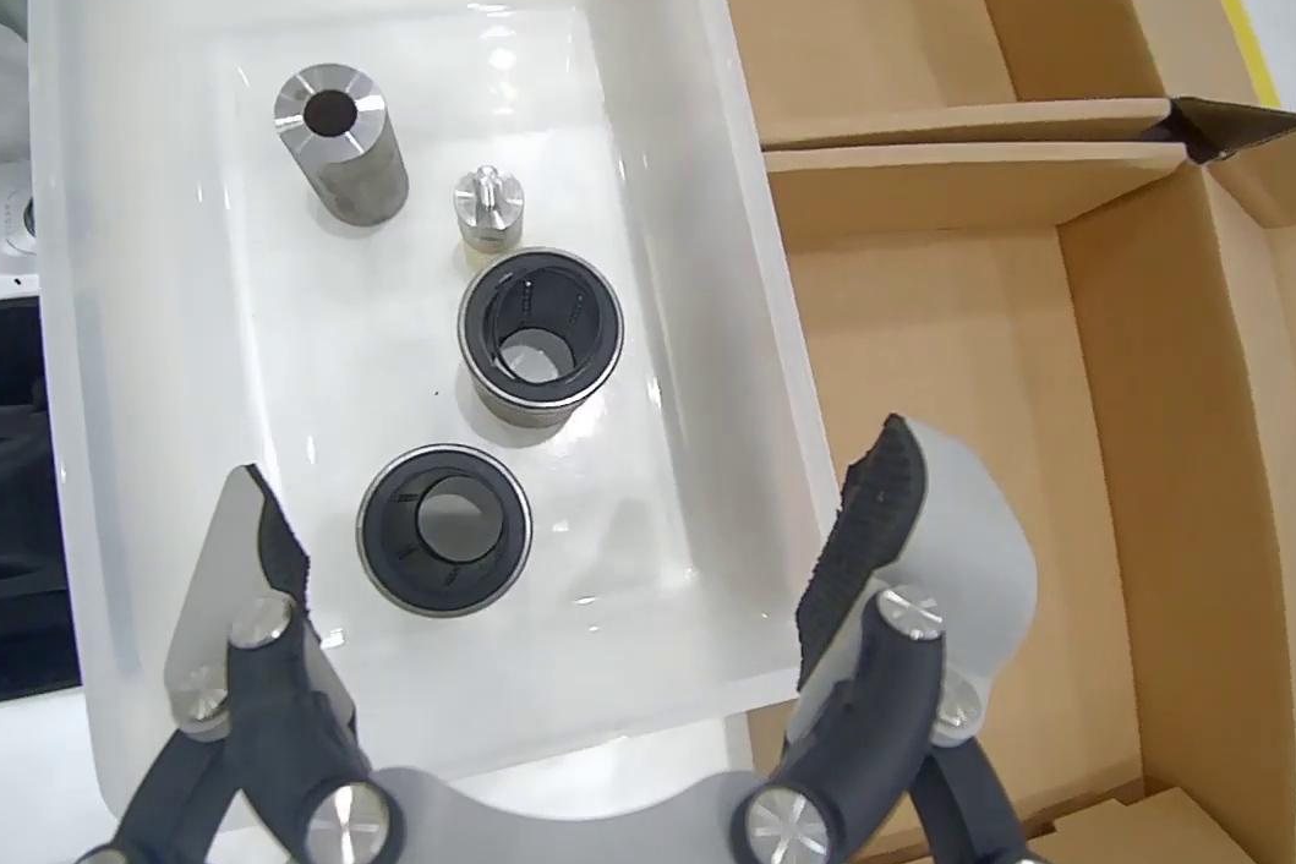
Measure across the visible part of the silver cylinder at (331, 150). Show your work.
Actual size ≈ 3.5 cm
Endpoints: (297, 168), (389, 122)
Apparent size = √((389 - 297)² + (168 - 122)²) = 103 px
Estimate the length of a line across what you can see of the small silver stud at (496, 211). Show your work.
Actual size ≈ 2.3 cm
Endpoints: (455, 211), (523, 211)
Apparent size = 523 - 455 = 68 px
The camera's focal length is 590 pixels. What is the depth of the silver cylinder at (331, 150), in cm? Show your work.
Distance = focal length · actual size / apparent size = 590 · 3.5 / 103 = 20.0 cm
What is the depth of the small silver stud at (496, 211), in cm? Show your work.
Distance = focal length · actual size / apparent size = 590 · 2.3 / 68 = 20.0 cm
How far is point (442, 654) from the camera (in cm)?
23.7
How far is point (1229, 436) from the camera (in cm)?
23.0
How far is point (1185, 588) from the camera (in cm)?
25.2
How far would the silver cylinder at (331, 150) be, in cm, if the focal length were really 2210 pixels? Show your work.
Distance = focal length · actual size / apparent size = 2210 · 3.5 / 103 = 75.1 cm
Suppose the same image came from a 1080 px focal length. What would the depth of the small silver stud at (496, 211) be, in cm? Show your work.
Distance = focal length · actual size / apparent size = 1080 · 2.3 / 68 = 36.5 cm
